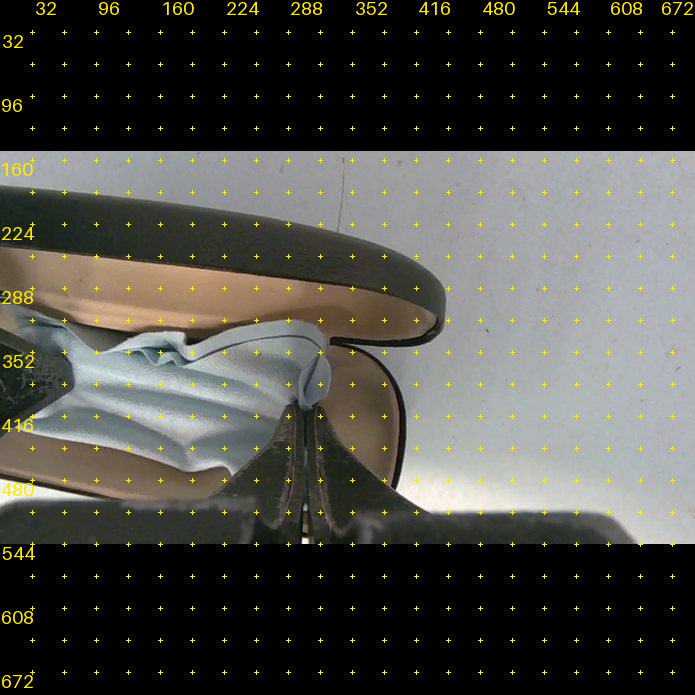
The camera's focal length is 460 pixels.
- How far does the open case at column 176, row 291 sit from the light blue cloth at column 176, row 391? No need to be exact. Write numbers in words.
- Three centimetres.
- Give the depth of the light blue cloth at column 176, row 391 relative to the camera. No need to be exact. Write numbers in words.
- Fifteen centimetres.
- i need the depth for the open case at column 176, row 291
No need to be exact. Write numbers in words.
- Fourteen centimetres.
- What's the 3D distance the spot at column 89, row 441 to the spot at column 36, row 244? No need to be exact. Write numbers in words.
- Ten centimetres.
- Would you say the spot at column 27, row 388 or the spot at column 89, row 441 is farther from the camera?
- The spot at column 89, row 441.
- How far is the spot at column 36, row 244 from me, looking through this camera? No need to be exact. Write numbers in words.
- Eight centimetres.
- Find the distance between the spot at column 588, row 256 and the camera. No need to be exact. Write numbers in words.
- Fifteen centimetres.
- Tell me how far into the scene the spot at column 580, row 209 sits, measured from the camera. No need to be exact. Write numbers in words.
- Fifteen centimetres.
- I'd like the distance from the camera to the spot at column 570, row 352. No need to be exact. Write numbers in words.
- Fifteen centimetres.
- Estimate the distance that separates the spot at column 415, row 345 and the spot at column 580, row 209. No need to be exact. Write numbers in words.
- Seven centimetres.
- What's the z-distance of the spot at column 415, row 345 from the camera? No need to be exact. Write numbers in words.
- Fifteen centimetres.
